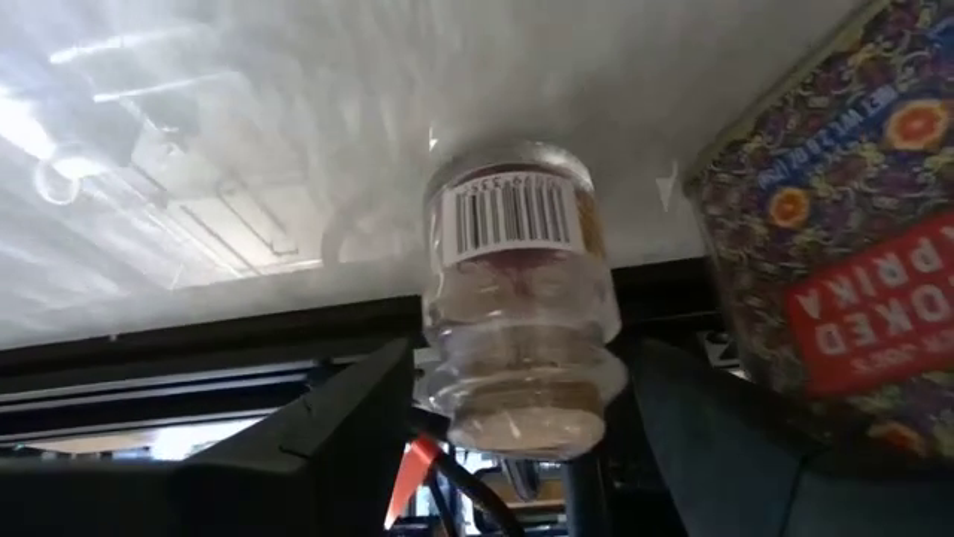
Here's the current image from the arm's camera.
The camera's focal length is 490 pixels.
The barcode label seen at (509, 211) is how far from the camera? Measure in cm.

9.4 cm

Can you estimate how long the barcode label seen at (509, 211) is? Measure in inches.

1.1 in

